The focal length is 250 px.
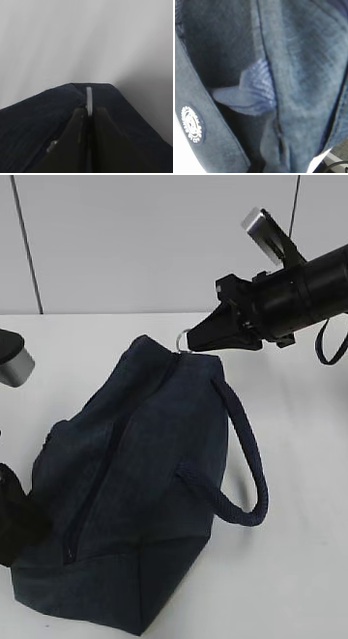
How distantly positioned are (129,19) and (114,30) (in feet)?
0.079

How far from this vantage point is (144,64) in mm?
268

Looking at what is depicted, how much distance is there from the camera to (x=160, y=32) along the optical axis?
260mm

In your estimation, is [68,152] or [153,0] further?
[153,0]

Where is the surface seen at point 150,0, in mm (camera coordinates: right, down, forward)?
(73, -97, 275)

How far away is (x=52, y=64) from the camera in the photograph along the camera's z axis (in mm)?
399

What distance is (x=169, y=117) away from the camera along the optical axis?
0.240 meters

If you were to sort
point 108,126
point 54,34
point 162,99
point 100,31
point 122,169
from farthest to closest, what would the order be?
point 54,34 → point 100,31 → point 162,99 → point 108,126 → point 122,169

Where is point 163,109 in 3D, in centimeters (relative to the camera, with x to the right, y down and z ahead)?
(7.6, 2.3, 24.5)

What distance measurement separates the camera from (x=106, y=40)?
317 millimetres

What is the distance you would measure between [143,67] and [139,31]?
44 mm

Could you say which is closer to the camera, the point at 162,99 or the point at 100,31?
the point at 162,99

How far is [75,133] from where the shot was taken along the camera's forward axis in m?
0.092

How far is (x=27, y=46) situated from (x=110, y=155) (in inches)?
16.59

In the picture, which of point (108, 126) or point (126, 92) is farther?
point (126, 92)

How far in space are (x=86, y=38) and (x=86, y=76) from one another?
58 millimetres

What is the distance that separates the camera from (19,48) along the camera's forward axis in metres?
0.494

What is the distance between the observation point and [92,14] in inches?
13.61

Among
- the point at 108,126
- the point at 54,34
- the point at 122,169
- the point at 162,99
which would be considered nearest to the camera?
the point at 122,169

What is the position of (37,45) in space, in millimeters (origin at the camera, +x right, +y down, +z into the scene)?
(-88, -74, 444)

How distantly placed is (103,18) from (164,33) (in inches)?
3.90

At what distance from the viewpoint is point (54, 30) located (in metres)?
0.411

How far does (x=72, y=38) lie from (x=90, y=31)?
41 mm
